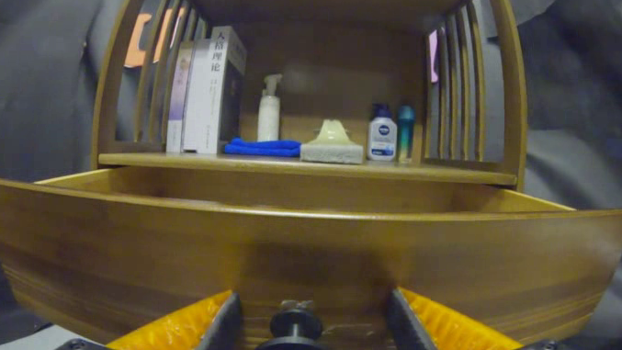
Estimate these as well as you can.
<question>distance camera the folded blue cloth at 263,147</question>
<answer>50.8 centimetres</answer>
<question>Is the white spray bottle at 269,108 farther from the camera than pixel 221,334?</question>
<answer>yes</answer>
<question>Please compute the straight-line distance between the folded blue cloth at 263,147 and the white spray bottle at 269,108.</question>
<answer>13.7 centimetres</answer>
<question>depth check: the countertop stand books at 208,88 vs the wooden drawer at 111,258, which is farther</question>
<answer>the countertop stand books</answer>
